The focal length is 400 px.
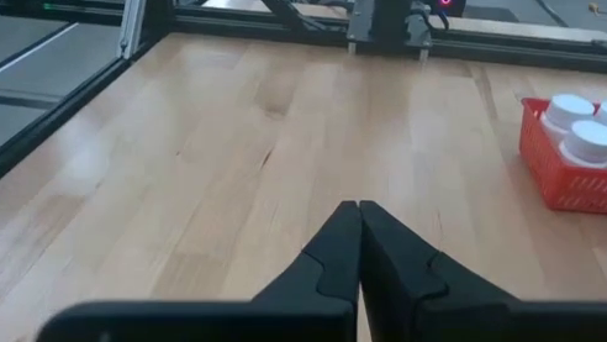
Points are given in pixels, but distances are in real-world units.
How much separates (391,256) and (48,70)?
2841 mm

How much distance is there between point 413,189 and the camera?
0.372 meters

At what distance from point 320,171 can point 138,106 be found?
23.7cm

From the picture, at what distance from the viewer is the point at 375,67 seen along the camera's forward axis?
571 mm

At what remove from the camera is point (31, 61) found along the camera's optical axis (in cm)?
251.0

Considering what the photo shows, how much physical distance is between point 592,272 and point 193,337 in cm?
36.0

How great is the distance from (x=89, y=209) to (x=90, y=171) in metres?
0.054

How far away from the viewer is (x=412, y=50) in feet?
1.930

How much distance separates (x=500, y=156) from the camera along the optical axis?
0.413m

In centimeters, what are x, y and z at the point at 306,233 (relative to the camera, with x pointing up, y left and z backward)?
(-5.1, -0.3, -32.9)

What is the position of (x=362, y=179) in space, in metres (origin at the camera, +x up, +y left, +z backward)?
(-0.008, -0.056, -0.382)

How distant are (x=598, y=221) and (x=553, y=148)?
0.077 m

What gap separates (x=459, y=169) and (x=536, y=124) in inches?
3.23

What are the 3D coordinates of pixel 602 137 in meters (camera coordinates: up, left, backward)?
(0.027, -0.245, -0.316)

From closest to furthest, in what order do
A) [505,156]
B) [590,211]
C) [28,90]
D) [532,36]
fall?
[590,211], [505,156], [532,36], [28,90]

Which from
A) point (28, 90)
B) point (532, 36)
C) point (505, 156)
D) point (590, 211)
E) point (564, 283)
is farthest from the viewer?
point (28, 90)

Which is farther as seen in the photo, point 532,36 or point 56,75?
point 56,75

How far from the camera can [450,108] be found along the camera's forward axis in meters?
0.489

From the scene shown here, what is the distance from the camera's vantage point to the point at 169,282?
29.3 cm

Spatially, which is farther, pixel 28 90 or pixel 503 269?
pixel 28 90

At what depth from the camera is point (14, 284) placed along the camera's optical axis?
29.0 centimetres

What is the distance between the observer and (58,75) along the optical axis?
2.364 meters

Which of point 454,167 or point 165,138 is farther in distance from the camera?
point 165,138
